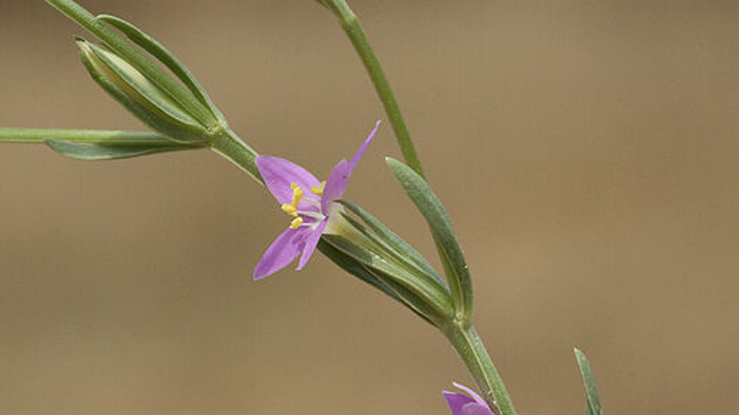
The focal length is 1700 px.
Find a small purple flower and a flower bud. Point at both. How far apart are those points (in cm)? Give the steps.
Small purple flower: pixel (302, 206), depth: about 9.6 cm
Flower bud: pixel (142, 95), depth: about 9.6 cm
Difference across the image: about 1.1 cm
Depth difference = 9.6 - 9.6 = 0.0 cm
Straight-line distance = sqrt(difference across the image^2 + depth difference^2) = sqrt(1.1^2 + 0.0^2) = 1.1 cm
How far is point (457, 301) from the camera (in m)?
0.096
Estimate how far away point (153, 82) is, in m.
0.097
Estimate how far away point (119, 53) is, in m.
0.098
